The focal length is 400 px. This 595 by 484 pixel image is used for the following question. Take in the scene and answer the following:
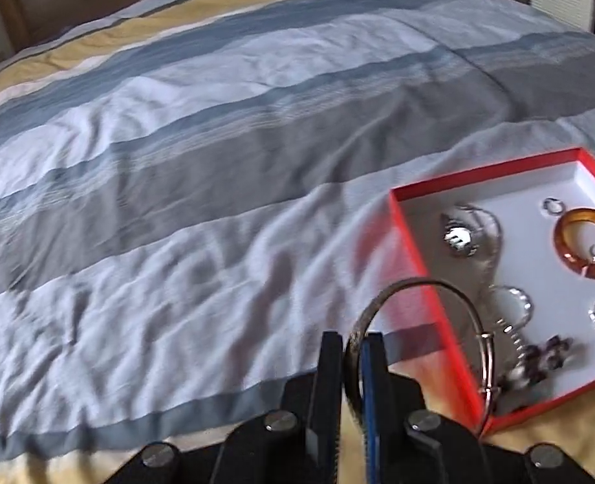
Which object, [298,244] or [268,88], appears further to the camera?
[268,88]

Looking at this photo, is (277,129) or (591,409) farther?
(277,129)

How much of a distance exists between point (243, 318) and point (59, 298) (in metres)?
0.218

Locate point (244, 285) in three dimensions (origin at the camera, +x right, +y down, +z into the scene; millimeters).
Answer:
(-45, 36, 330)

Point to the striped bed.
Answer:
(165,166)

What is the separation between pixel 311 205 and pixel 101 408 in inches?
10.34

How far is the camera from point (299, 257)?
340 millimetres

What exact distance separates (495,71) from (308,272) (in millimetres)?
435

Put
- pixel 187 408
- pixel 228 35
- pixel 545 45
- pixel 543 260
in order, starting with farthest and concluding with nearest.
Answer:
pixel 228 35 > pixel 545 45 > pixel 543 260 > pixel 187 408

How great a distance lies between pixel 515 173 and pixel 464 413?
224 mm

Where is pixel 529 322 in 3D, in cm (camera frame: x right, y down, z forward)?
(16.8, 6.0, 25.2)

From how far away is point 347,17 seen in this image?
802 mm

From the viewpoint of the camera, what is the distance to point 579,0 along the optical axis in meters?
1.070

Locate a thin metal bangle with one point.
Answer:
(423, 286)

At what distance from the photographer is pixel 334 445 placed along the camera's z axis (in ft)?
0.239

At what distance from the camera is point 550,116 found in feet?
1.314

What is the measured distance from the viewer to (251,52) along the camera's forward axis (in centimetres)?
73.7

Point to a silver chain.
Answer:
(462, 237)

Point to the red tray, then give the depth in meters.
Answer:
(495, 186), 0.329 meters

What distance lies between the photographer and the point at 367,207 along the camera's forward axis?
0.361 metres

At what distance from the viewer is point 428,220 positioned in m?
0.335
